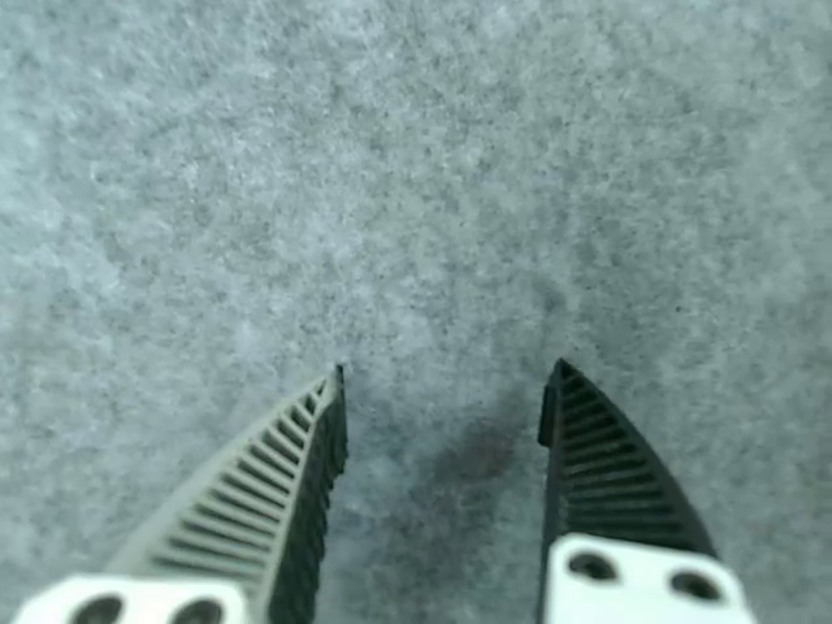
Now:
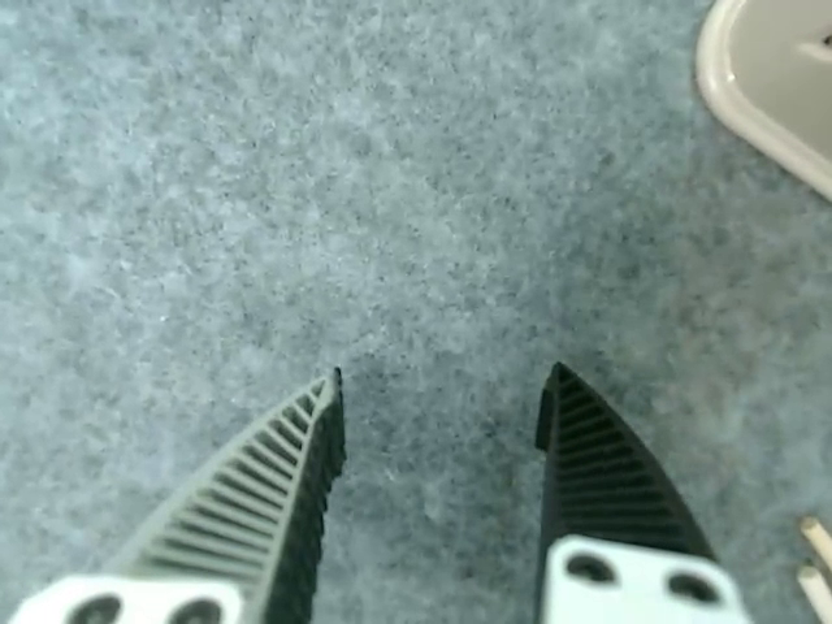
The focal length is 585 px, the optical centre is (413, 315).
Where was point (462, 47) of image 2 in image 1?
[672, 234]
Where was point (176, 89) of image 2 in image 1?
[401, 191]
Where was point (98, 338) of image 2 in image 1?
[242, 409]
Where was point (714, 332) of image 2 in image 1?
[786, 554]
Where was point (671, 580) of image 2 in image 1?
on the gripper
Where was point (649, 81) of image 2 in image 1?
[817, 316]
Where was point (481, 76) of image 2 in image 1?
[679, 266]
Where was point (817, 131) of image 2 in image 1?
out of view
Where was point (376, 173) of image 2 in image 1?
[554, 327]
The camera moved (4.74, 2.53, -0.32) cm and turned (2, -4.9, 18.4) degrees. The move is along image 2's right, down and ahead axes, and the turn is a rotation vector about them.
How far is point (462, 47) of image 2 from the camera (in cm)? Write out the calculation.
Match in image 1: (672, 234)
Lens distortion: small
Without the rotation = (672, 234) rotated by (-2, 4.9, -18.4) degrees = (694, 163)
Disparity in x = 694 - 462 = 232 px
Pixels from centre = 694 - 413 = 281 px
Depth = (focal length × move right - pixels from centre × move ahead) / disparity = (585 × 4.74 - 281 × (-0.32)) / 232 = (2772.9 - (-89.92)) / 232 = 2862.82 / 232 = 12.3 cm
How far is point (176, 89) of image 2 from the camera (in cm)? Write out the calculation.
Match in image 1: (401, 191)
Lens distortion: small
Without the rotation = (401, 191) rotated by (-2, 4.9, -18.4) degrees = (415, 214)
Disparity in x = 415 - 176 = 239 px
Pixels from centre = 415 - 413 = 2 px
Depth = (focal length × move right - pixels from centre × move ahead) / disparity = (585 × 4.74 - 2 × (-0.32)) / 239 = (2772.9 - (-0.64)) / 239 = 2773.54 / 239 = 11.6 cm
